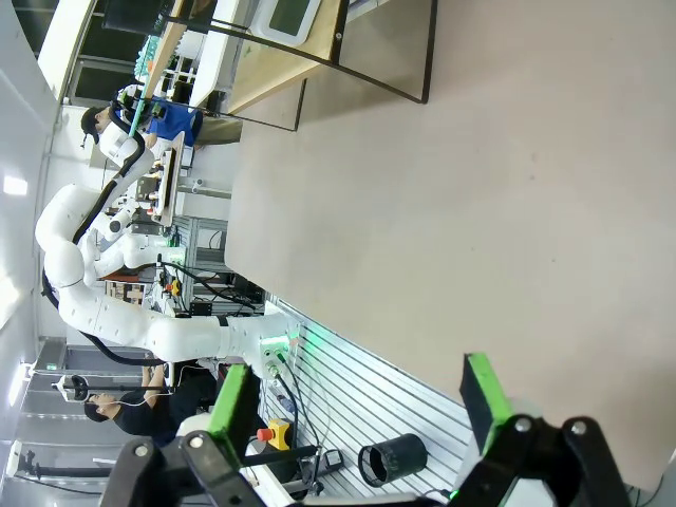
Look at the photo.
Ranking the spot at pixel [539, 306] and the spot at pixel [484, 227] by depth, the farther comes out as the spot at pixel [484, 227].
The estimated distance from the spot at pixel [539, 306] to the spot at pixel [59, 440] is 461.9cm.
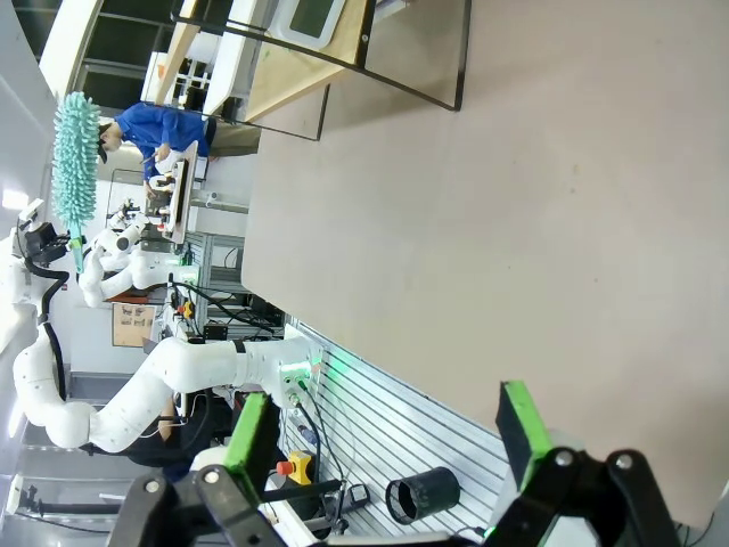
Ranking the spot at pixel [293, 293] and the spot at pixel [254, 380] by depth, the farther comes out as the spot at pixel [254, 380].
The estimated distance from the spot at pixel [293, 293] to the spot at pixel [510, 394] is 77.4cm.
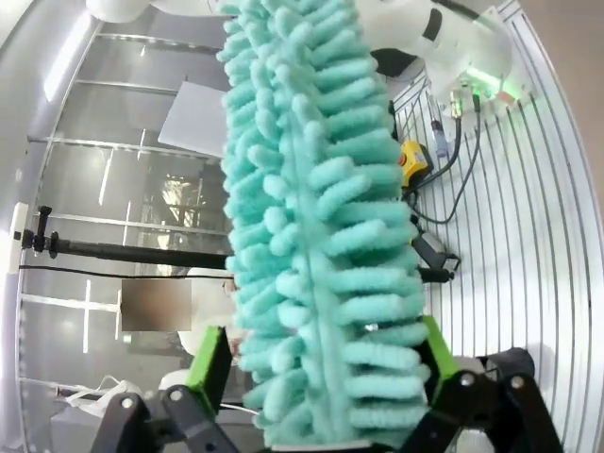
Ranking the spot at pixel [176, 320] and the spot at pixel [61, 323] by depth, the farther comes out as the spot at pixel [61, 323].
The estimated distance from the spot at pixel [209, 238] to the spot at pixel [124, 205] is 73.0cm.
